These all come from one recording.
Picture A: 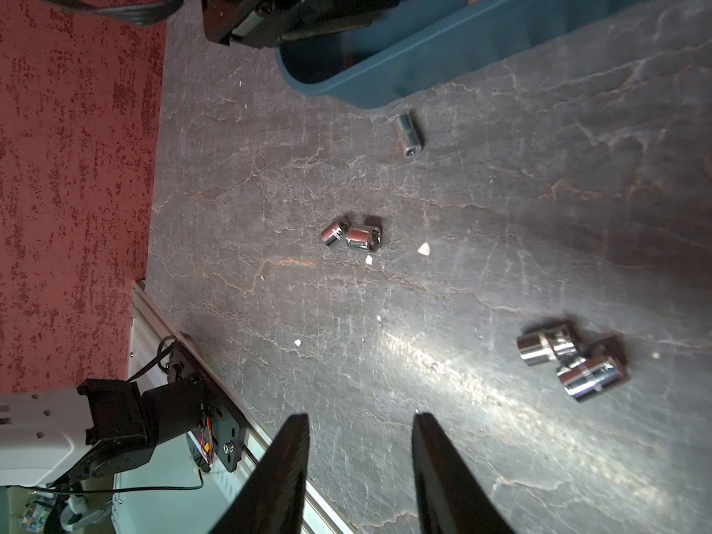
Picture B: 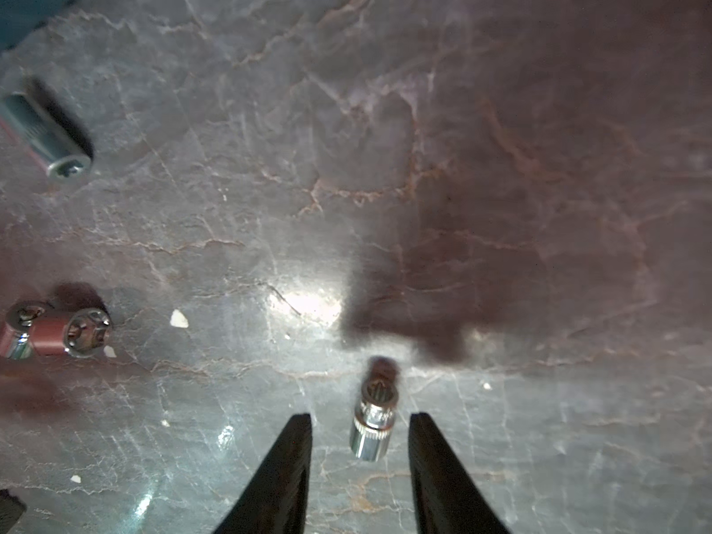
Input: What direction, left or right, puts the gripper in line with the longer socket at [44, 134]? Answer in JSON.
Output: {"value": "left"}
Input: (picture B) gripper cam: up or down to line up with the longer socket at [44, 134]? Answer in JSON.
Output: {"value": "up"}
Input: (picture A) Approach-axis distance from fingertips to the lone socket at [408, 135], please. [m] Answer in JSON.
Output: {"value_m": 0.157}
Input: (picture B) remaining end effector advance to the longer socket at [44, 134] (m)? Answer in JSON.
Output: {"value_m": 0.043}
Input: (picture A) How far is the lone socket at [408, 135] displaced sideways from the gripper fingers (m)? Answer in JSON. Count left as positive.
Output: {"left_m": -0.035}
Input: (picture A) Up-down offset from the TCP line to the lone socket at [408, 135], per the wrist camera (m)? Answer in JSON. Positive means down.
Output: {"down_m": -0.068}
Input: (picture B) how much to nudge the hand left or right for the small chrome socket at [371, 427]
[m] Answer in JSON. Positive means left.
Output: {"left_m": -0.005}
